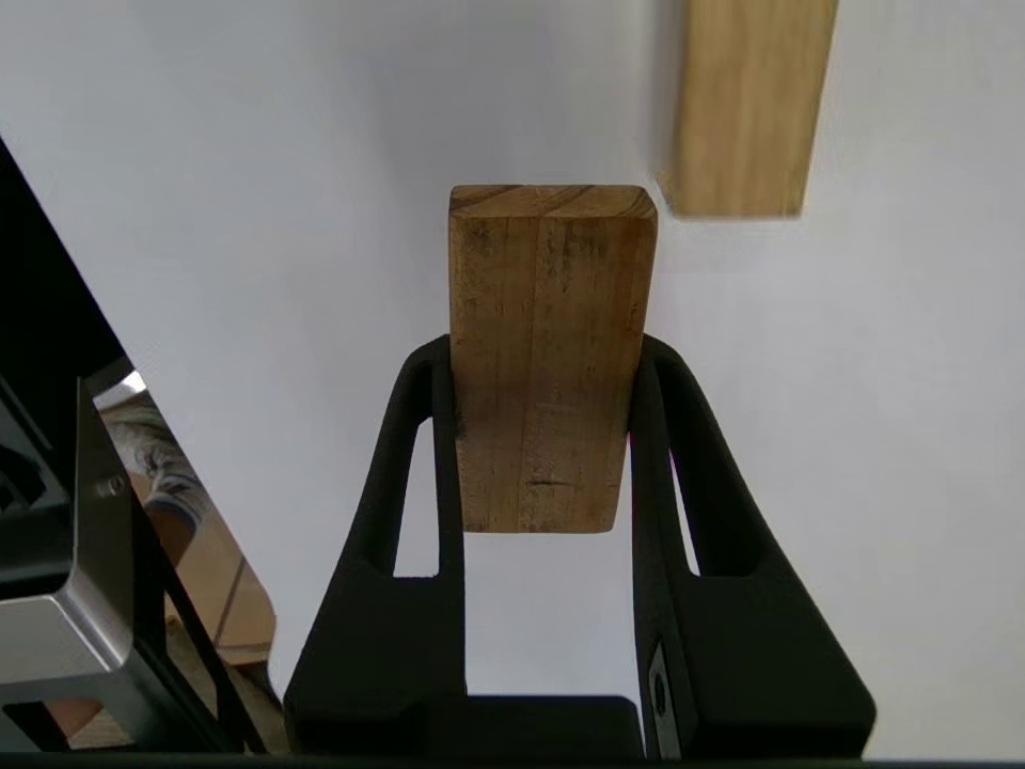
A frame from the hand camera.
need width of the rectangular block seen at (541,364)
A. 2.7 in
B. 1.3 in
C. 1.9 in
B.
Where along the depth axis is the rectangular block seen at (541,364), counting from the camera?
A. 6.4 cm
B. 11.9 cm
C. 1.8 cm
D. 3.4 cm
B.
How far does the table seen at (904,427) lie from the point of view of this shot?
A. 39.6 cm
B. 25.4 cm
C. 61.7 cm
B.
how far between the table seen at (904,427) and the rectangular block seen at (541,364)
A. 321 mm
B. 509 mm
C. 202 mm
C.
